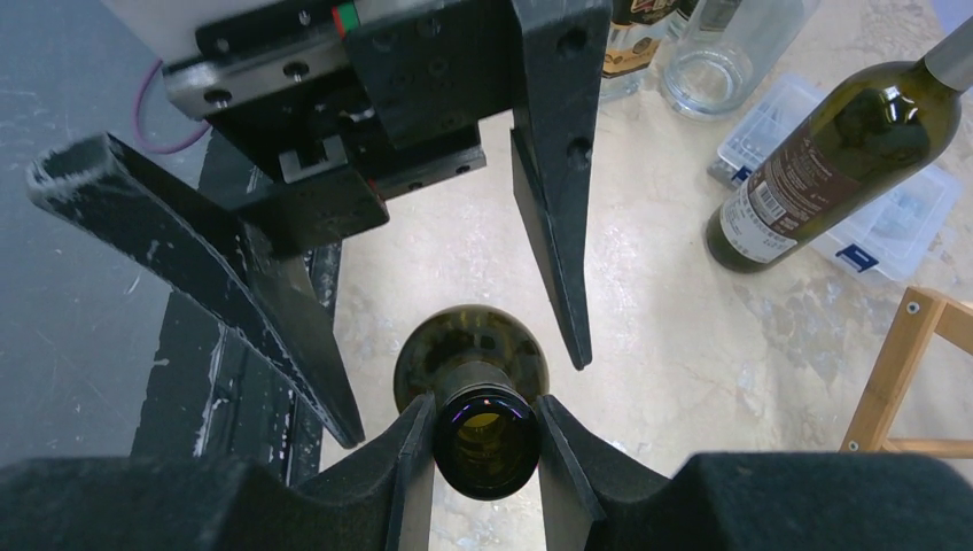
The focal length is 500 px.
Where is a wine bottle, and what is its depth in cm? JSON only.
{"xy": [880, 126], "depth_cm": 29.6}
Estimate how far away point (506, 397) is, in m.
0.13
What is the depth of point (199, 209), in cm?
13.0
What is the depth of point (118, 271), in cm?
42.0
